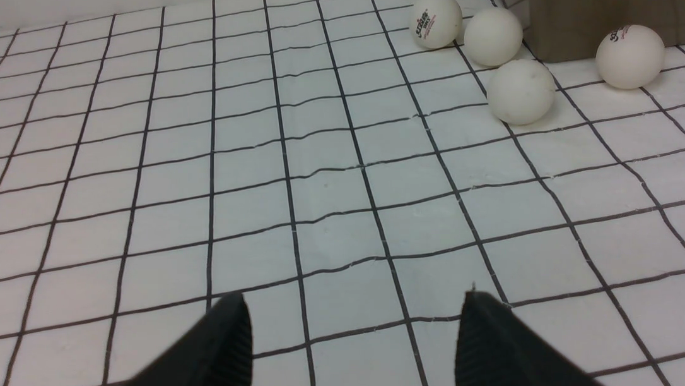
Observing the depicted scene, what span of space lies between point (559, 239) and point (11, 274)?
29.9cm

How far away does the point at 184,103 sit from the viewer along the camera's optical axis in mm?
428

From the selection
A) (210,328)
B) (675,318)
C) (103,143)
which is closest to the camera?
(210,328)

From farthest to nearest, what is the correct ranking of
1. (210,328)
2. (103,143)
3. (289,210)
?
(103,143) > (289,210) > (210,328)

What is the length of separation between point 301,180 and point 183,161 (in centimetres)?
8.6

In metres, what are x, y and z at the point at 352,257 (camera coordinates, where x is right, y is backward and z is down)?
(0.006, -0.300, 0.034)

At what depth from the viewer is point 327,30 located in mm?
484

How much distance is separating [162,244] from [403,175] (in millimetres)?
146

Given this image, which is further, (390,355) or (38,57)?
(38,57)

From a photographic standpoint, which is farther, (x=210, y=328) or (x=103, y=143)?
(x=103, y=143)

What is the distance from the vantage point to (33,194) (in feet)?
1.213

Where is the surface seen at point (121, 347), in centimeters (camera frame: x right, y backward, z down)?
(-10.7, -27.8, 7.5)

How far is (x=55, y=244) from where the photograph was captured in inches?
13.13

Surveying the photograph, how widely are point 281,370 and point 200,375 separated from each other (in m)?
0.183

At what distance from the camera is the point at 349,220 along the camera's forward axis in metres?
0.321

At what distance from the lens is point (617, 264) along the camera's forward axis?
0.279 metres

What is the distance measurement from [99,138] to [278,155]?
0.450 feet

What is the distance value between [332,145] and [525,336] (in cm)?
28.4

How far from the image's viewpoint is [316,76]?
1.423ft

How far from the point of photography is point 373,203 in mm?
328

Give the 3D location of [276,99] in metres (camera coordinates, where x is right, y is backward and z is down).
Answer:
(-0.048, -0.417, -0.069)

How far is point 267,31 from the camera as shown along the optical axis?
0.492m

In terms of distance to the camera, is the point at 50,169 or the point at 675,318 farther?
the point at 50,169
